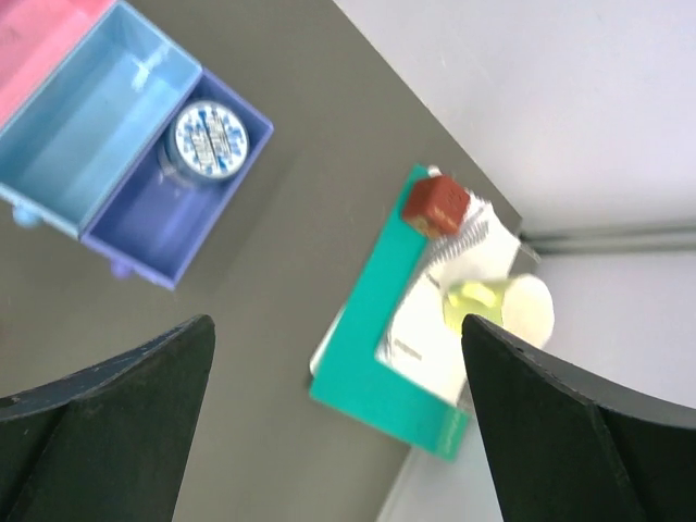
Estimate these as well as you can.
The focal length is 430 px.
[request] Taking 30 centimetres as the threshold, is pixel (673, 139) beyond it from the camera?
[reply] Yes.
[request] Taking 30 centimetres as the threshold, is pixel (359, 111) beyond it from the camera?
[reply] Yes.
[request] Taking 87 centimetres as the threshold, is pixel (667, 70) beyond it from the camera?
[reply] No.
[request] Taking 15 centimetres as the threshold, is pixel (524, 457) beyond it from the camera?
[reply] No.
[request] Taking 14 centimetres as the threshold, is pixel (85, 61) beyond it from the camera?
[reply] Yes.
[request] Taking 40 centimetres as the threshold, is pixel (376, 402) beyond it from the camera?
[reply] Yes.
